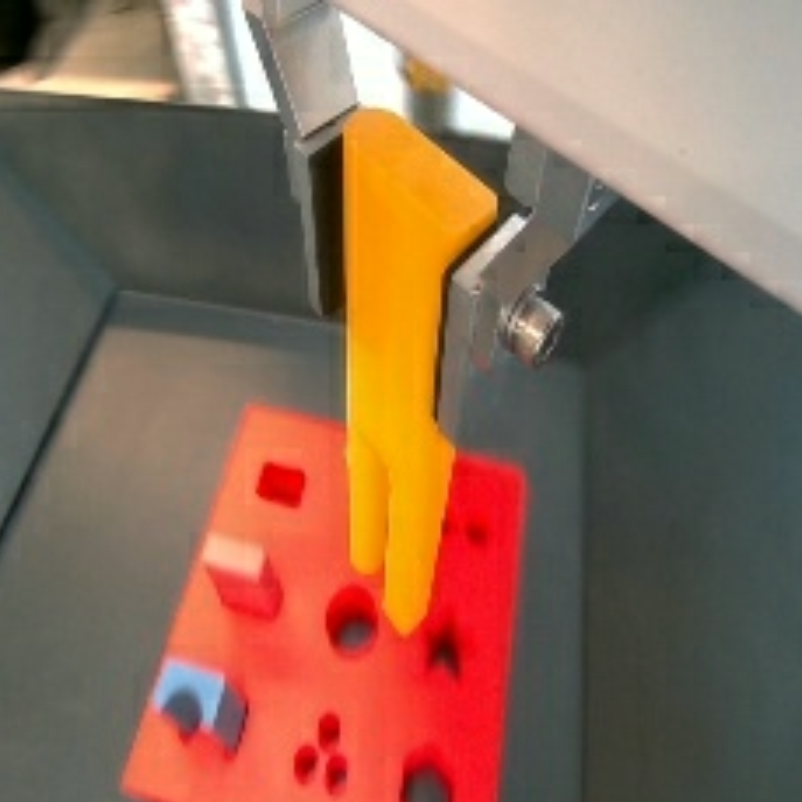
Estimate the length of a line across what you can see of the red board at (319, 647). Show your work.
Actual size ≈ 22.6 cm
Edges: (180, 615), (504, 691)
Size in pixels = √((504 − 180)² + (691 − 615)²) = 333 px
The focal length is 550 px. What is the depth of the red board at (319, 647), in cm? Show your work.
Distance from the camera = focal length × actual size / size in pixels = 550 × 22.6 / 333 = 37.3 cm
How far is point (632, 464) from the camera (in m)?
0.435
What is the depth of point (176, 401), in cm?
52.6
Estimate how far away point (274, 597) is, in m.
0.376
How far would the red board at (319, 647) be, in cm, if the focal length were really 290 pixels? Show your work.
Distance from the camera = focal length × actual size / size in pixels = 290 × 22.6 / 333 = 19.7 cm
